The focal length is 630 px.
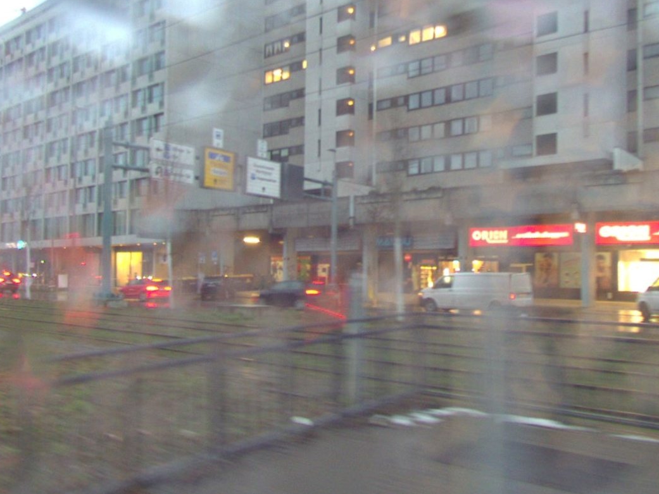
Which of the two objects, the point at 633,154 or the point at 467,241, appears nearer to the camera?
the point at 467,241

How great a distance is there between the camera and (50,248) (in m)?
69.7

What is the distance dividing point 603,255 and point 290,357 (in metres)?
32.4

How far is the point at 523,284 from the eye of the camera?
28.0 m

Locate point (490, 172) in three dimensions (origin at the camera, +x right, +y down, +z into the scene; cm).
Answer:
(1255, -561, 4962)

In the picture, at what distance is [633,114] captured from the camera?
143 feet

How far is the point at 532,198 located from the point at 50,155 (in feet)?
188

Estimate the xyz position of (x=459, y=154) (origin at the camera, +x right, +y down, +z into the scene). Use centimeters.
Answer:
(1045, -731, 5149)

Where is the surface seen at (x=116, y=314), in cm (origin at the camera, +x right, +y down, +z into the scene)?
(-736, 228, 2153)

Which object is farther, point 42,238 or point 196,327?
point 42,238

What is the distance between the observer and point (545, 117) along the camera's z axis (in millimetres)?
44674

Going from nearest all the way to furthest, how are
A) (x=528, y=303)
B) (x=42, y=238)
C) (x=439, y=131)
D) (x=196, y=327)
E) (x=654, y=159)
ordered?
(x=196, y=327) < (x=528, y=303) < (x=654, y=159) < (x=439, y=131) < (x=42, y=238)

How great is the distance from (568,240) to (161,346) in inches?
1077

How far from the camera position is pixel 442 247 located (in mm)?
39286

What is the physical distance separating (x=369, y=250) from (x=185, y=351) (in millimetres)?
31693

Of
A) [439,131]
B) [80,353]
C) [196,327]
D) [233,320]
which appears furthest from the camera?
[439,131]

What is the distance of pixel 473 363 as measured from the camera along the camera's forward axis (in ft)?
34.9

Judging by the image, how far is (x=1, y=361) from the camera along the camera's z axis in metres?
9.45

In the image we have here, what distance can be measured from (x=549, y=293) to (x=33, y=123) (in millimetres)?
61583

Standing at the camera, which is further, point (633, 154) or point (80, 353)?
point (633, 154)

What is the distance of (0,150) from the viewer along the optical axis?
78767 millimetres

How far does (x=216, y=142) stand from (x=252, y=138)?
238 cm

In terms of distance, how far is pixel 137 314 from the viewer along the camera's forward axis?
22151 mm
